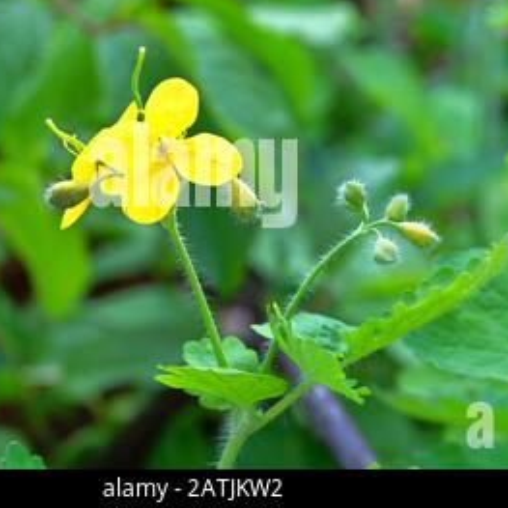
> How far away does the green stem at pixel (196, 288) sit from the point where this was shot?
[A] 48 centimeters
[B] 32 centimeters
B
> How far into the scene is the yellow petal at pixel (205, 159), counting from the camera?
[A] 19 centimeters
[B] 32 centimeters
B
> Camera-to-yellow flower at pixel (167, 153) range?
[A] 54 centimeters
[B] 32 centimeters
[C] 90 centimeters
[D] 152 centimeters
B
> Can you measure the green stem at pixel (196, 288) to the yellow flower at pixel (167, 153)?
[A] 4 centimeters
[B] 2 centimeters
B
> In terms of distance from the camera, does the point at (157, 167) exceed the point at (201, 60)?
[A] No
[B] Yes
A
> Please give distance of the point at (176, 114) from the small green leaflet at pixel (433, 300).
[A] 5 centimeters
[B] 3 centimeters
A
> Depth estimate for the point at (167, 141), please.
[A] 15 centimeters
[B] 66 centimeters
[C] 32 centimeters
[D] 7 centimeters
C
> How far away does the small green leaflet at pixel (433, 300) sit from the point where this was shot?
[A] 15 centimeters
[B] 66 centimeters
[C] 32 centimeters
C
